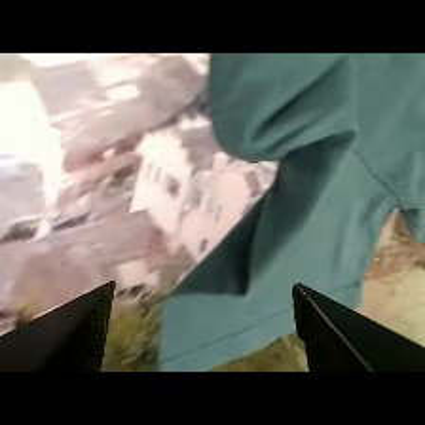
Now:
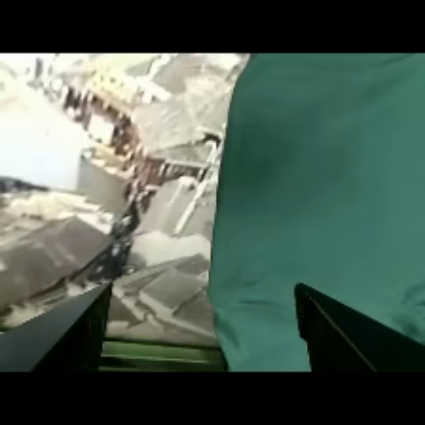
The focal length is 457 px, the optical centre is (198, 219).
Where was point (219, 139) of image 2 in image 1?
moved
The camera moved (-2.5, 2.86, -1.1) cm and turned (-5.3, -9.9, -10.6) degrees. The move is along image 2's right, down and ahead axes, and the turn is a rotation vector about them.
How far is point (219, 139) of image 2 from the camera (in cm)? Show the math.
Same point in image 1: it moved, so can't triangulate
Estimated depth: about 23.0 cm
